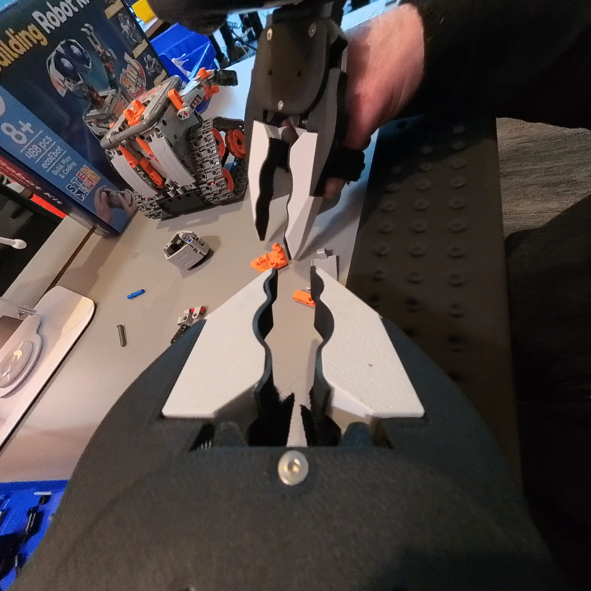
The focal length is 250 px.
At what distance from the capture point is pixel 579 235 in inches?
5.36

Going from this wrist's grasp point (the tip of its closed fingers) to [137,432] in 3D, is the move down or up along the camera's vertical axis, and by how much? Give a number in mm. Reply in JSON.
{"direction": "down", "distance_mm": 48}

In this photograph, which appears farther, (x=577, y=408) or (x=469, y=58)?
(x=469, y=58)

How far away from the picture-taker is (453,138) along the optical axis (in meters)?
0.21

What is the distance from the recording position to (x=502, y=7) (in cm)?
15.7

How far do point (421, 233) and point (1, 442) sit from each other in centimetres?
47.9

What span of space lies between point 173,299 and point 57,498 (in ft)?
0.65

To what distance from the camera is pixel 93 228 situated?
40.8cm

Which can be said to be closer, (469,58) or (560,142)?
(469,58)

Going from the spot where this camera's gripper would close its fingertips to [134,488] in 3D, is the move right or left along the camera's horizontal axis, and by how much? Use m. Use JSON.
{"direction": "left", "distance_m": 0.030}

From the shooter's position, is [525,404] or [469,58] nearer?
[525,404]

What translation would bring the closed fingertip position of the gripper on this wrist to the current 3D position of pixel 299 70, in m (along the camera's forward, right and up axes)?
(0.008, 0.002, 0.130)

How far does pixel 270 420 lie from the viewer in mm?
181

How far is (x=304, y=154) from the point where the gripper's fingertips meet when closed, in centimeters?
9.0

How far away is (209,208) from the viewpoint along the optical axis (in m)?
0.35

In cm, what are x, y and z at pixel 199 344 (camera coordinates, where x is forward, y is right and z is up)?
(8.3, -3.2, -1.6)

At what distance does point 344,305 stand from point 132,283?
0.33 meters

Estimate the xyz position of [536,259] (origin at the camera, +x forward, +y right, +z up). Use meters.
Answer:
(0.149, 0.145, 0.022)

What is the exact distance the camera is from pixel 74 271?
1.361ft

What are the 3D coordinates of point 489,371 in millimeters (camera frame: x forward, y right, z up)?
(131, 102, -40)

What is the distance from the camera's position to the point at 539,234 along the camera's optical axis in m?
0.16

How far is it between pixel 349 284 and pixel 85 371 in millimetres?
314

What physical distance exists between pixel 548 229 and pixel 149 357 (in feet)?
1.13

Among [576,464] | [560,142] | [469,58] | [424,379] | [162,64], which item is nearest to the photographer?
[424,379]

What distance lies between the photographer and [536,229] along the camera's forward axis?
17.1 cm

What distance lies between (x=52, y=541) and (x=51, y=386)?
360 millimetres

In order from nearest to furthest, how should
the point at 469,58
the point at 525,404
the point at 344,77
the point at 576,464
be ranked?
1. the point at 576,464
2. the point at 525,404
3. the point at 344,77
4. the point at 469,58
